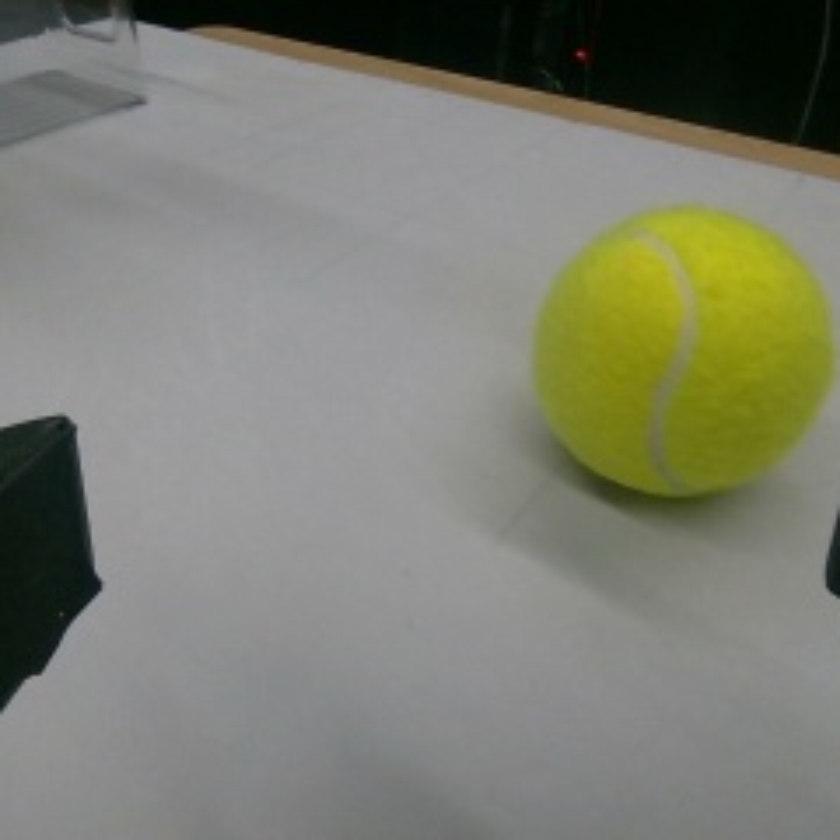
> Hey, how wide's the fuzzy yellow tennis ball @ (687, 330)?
0.06 m.
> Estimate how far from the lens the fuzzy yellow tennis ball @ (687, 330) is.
0.15 m.
